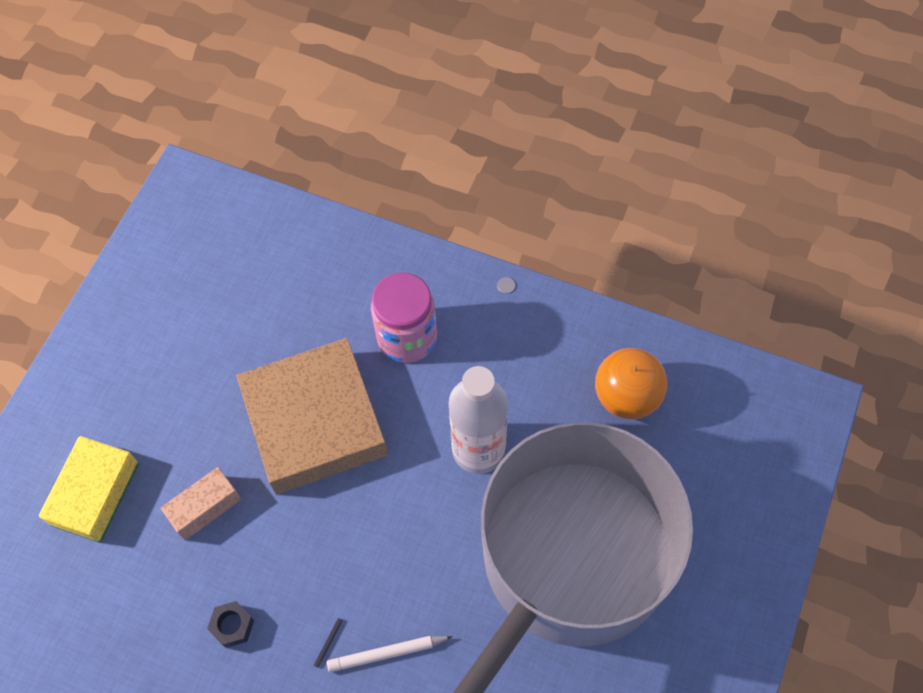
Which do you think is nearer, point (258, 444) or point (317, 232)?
point (258, 444)

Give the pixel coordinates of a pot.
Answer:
[579,540]

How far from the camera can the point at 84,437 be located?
117.5 centimetres

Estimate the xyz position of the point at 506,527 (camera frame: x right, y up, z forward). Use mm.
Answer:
(47, -190, 1157)

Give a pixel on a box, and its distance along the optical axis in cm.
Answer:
[311, 416], 117.2 cm

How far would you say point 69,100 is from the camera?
223.7cm

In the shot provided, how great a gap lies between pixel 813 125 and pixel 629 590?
1361mm

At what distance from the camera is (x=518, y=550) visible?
114.6 centimetres

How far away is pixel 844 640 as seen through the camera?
5.788 ft

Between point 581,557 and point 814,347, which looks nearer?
point 581,557

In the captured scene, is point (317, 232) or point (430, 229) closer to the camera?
point (317, 232)

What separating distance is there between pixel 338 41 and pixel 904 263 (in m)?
1.203

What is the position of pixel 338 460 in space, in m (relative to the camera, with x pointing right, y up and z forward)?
(-0.129, -0.119, 1.155)

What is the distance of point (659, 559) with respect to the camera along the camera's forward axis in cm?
114.0

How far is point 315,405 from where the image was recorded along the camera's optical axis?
3.863 ft

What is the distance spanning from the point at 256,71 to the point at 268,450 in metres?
1.307

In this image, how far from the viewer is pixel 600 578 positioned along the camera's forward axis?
3.717 feet

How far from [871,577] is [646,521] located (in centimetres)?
82.7

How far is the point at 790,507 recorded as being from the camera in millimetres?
1165
